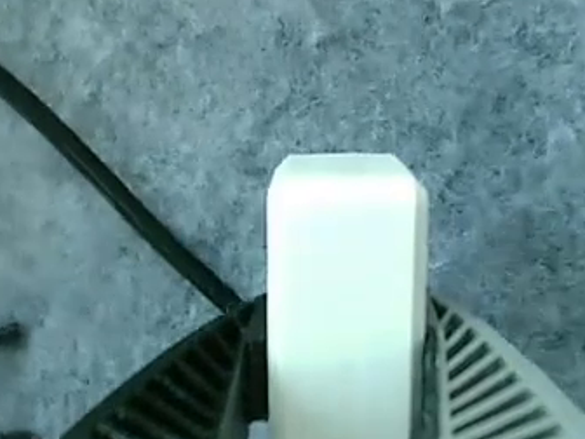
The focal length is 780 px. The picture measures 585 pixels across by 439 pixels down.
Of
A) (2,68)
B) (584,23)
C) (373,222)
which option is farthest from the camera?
(2,68)

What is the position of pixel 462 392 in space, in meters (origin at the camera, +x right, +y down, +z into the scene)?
(0.021, 0.021, 0.095)

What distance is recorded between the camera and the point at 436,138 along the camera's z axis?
0.147m

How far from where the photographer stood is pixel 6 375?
0.191m

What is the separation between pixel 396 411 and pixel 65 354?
0.344ft

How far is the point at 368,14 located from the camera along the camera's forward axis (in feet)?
0.482

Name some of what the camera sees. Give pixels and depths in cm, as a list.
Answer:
- white outlet socket block [342,239]: 9.9 cm

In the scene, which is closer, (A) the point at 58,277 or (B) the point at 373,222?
(B) the point at 373,222

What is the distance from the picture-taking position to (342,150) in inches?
6.06

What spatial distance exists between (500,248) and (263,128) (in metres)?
0.052

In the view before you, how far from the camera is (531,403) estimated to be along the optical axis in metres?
0.093

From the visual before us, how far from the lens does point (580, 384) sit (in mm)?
146

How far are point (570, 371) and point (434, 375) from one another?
0.058 meters

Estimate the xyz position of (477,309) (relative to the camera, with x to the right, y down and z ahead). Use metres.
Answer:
(0.036, 0.017, 0.151)

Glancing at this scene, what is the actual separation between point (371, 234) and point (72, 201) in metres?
0.098

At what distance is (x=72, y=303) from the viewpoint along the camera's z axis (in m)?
0.181

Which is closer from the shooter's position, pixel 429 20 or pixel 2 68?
pixel 429 20

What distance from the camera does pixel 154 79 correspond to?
16.4cm
